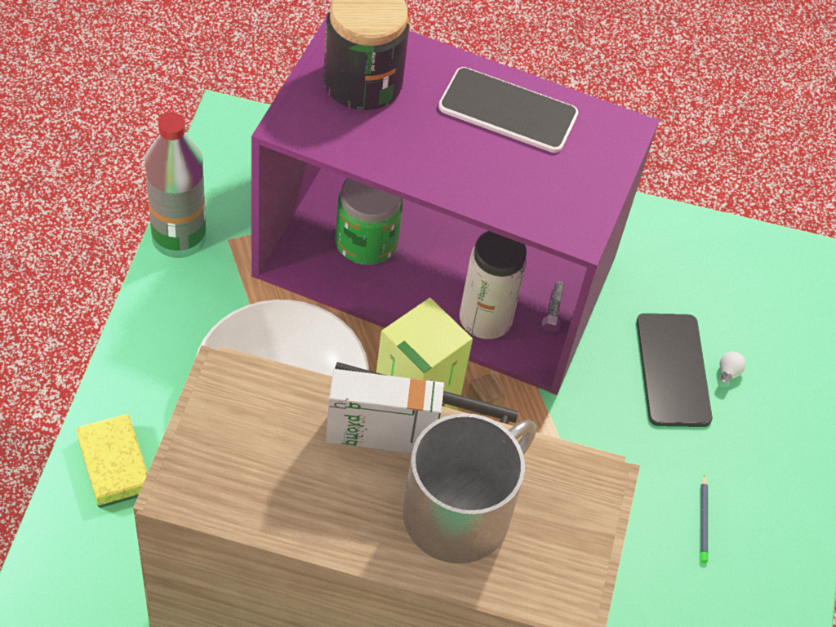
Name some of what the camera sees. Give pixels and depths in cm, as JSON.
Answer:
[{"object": "phone", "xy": [509, 109], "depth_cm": 172.7}, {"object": "box", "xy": [380, 410], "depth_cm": 125.8}]

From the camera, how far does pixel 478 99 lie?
1732 mm

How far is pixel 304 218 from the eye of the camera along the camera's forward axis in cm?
194.3

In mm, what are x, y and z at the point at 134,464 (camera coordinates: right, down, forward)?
(-309, 165, 1716)

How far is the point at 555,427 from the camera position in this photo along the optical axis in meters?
1.819

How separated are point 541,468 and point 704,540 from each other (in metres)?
0.496

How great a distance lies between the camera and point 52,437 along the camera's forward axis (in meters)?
2.536

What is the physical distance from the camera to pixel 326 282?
189.3 cm

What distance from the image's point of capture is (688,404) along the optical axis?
184.3 cm

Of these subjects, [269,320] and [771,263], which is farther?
[771,263]

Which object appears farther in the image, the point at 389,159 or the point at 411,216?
the point at 411,216

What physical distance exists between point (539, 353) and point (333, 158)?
0.365m

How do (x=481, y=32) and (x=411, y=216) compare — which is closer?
(x=411, y=216)

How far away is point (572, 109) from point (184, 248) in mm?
499

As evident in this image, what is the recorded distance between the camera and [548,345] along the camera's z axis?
6.131ft

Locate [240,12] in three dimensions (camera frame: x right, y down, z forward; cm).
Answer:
(-34.9, -59.1, 309.8)

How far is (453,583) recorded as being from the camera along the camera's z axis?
1.249m

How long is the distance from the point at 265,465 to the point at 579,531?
26.2 centimetres
